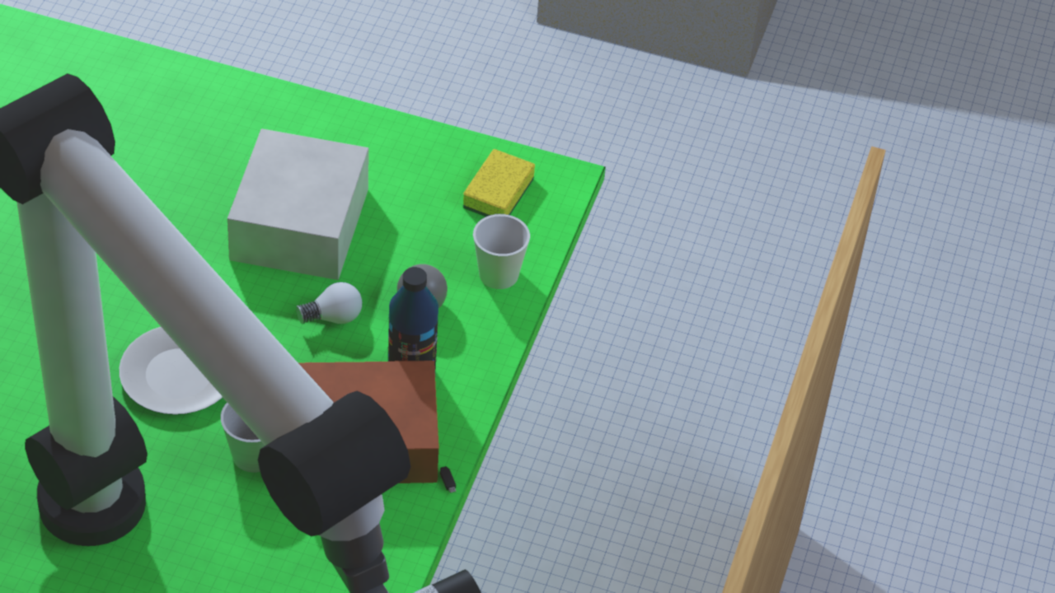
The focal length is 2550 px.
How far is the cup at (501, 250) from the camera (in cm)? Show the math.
True span ≈ 9.8 cm
Edge pixels: (501, 214), (501, 288)
Apparent span = 288 - 214 = 74 px
Depth = focal length * true span / apparent span = 2550 * 9.8 / 74 = 337.7 cm
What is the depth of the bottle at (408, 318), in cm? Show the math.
True span ≈ 5.9 cm
Edge pixels: (389, 318), (437, 320)
Apparent span = sqrt((437 - 389)^2 + (320 - 318)^2) = 48 px
Depth = focal length * true span / apparent span = 2550 * 5.9 / 48 = 313.4 cm
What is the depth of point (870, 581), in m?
3.96
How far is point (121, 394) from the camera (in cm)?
323.8
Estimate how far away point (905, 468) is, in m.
4.11
